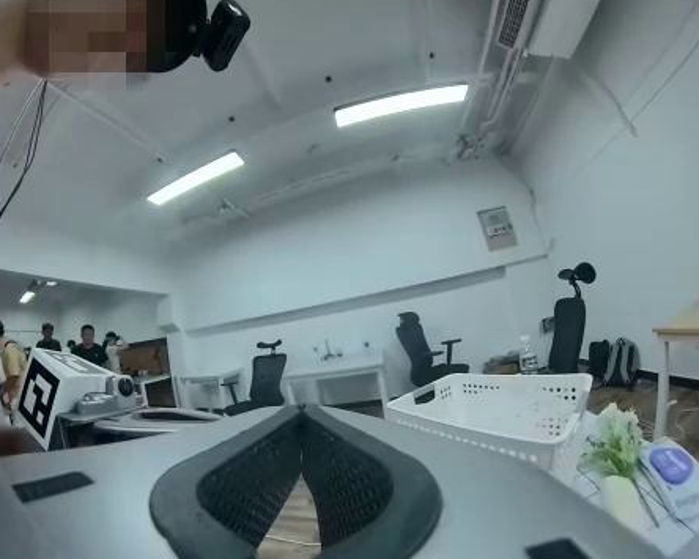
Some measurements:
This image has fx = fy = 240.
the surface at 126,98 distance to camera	1.288 m
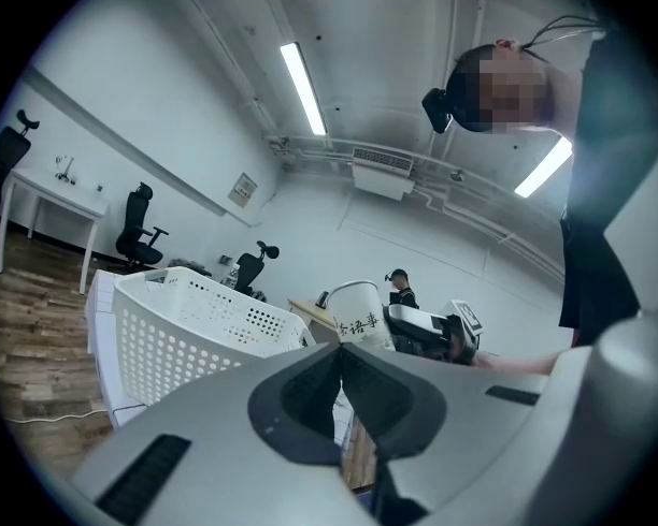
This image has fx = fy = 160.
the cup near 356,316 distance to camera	0.174 m
